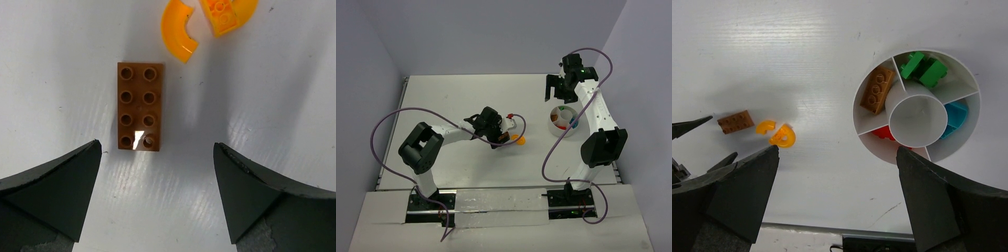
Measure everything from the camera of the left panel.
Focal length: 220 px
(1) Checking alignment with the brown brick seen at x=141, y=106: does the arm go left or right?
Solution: Left.
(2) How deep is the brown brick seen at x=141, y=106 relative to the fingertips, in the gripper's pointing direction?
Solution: Approx. 2.5 cm.
